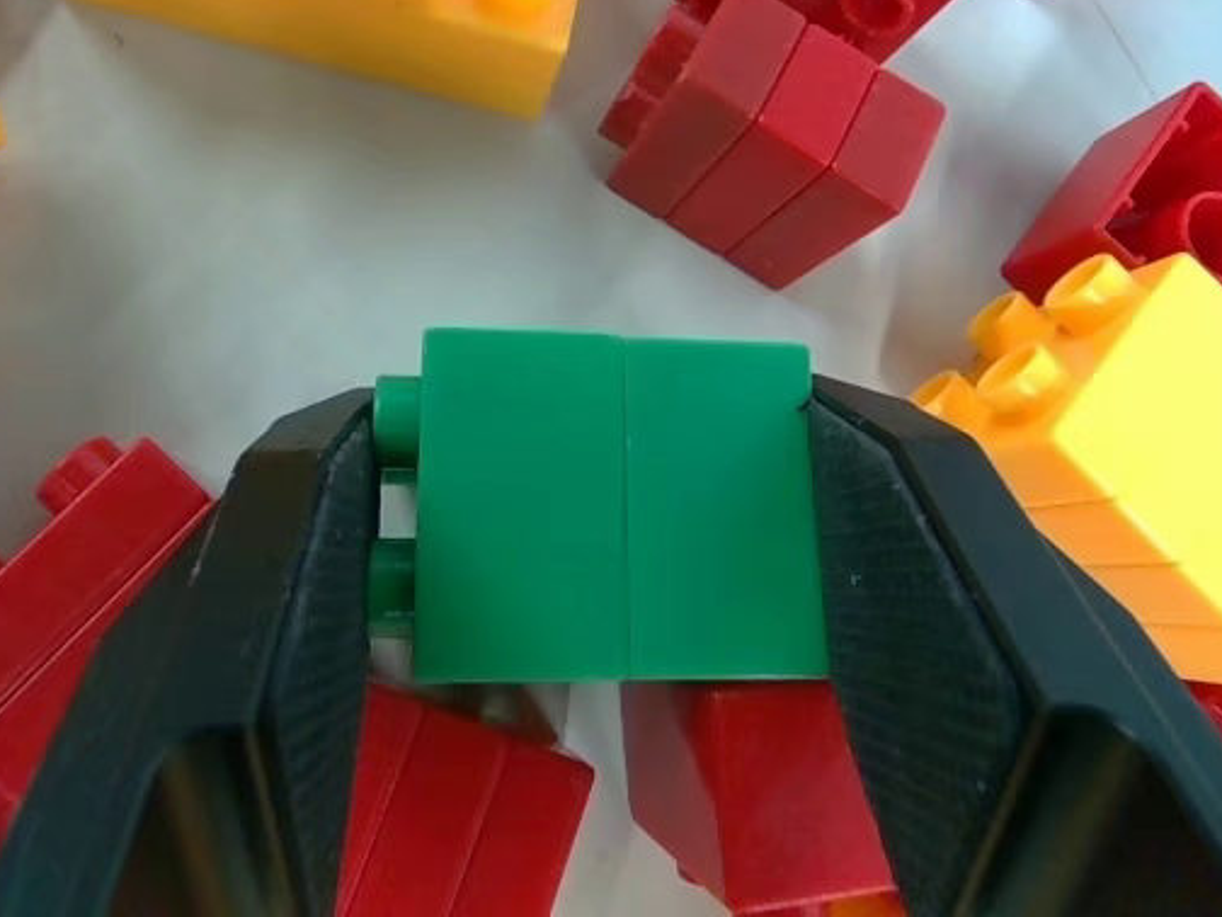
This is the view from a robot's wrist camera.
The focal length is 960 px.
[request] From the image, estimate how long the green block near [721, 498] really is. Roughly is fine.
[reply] 3 cm
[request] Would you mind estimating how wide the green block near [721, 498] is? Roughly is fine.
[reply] 2 cm
